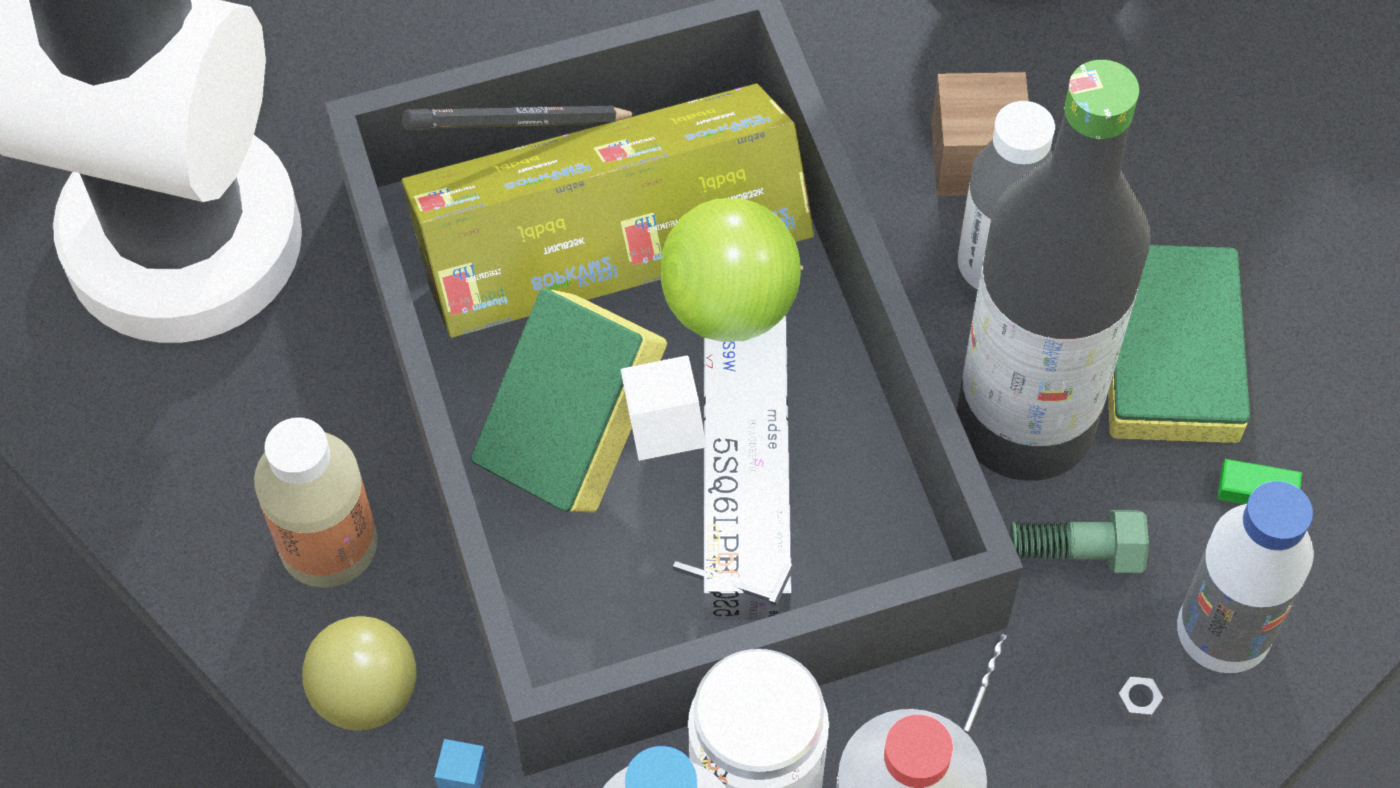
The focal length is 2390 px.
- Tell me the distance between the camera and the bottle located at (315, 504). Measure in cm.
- 118.2cm
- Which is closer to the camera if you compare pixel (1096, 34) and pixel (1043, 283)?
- pixel (1043, 283)
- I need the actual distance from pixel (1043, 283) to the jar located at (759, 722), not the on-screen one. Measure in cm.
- 24.3cm
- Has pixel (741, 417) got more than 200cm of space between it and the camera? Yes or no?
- no
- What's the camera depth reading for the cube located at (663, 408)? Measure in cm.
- 119.5cm
